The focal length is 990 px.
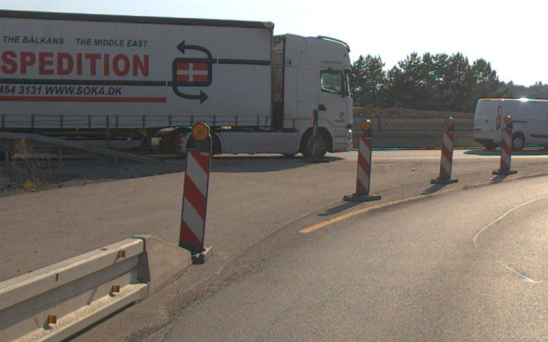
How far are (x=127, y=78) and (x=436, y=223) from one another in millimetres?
15472

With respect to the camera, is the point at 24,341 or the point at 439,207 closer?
the point at 24,341

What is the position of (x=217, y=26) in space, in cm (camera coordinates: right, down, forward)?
(-171, -417, 2989)

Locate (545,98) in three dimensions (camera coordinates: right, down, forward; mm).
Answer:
(10881, -2746, 39053)

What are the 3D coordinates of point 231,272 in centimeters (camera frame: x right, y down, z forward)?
(-44, 101, 1045)

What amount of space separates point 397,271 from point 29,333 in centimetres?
523

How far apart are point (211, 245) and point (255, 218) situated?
3347 mm

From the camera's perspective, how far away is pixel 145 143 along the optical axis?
29.7m

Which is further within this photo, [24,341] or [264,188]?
[264,188]

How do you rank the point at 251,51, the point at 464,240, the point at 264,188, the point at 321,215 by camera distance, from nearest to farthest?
the point at 464,240 < the point at 321,215 < the point at 264,188 < the point at 251,51

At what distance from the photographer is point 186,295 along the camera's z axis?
9.05 m

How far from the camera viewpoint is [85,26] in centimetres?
2847

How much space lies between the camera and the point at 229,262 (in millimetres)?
11125

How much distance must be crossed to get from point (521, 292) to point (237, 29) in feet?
69.7

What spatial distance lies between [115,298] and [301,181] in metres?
14.6

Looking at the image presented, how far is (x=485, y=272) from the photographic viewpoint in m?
11.0

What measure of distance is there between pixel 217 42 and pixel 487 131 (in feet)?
43.5

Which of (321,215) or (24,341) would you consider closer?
(24,341)

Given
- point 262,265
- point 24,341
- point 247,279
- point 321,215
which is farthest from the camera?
point 321,215

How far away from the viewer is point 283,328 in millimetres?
7676

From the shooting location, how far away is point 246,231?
46.2 feet

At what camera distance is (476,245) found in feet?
43.3

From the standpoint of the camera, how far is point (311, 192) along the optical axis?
2026 centimetres
